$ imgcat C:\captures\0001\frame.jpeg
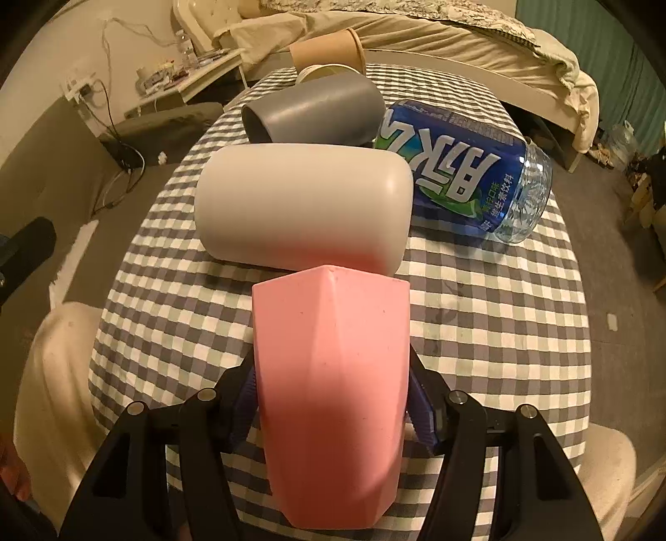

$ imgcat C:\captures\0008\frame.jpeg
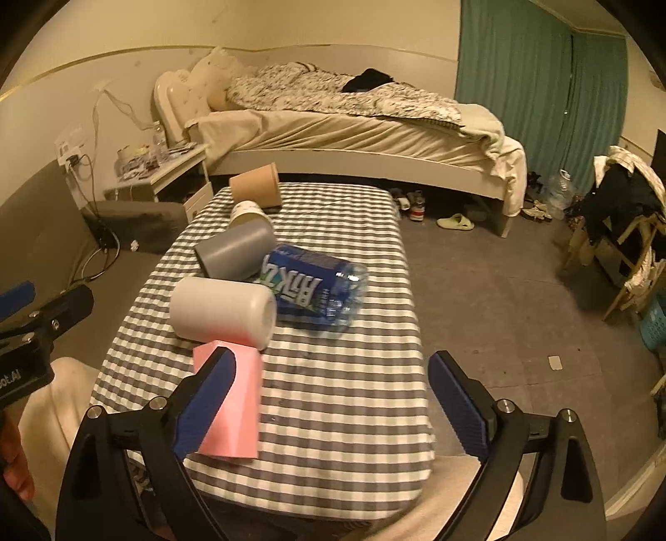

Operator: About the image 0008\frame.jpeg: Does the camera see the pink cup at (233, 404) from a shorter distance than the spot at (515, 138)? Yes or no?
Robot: Yes.
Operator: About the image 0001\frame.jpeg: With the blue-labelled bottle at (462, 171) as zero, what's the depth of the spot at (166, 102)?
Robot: The spot at (166, 102) is 49.3 cm farther back.
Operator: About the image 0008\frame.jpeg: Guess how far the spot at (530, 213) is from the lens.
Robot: Its depth is about 158.3 cm.
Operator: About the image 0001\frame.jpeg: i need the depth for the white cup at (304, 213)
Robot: About 10.6 cm from the camera.
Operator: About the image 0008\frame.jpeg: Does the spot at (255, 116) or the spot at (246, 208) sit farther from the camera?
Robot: Probably the spot at (255, 116).
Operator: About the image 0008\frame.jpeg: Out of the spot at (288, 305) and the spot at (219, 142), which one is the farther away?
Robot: It would be the spot at (219, 142).
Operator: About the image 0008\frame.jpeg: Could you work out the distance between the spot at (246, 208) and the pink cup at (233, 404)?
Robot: It comes to 27.9 cm.
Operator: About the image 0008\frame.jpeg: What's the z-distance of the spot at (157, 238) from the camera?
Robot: Around 68.8 cm.
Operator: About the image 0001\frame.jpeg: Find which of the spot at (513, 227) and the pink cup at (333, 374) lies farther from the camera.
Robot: My answer is the spot at (513, 227).
